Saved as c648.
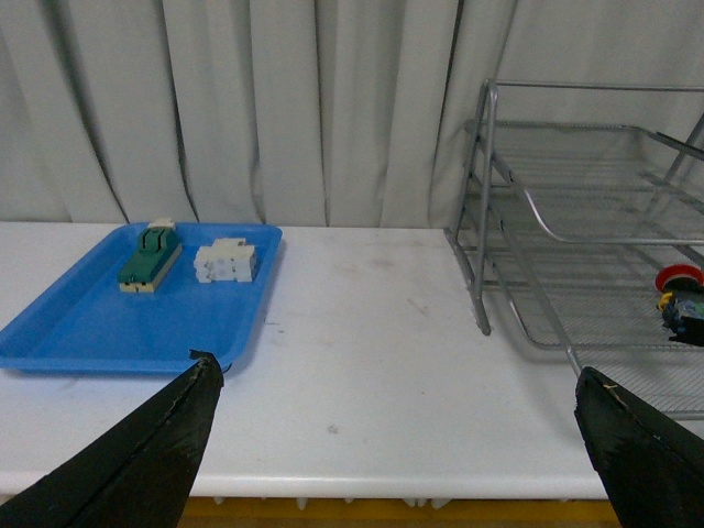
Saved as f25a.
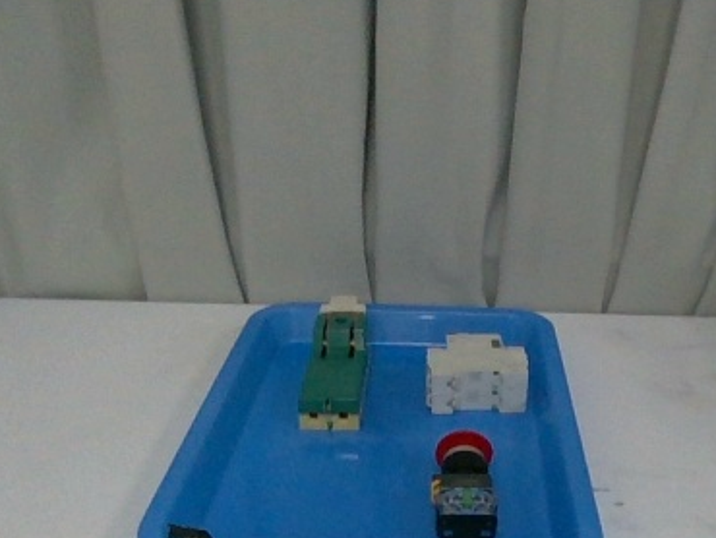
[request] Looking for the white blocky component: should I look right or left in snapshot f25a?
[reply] right
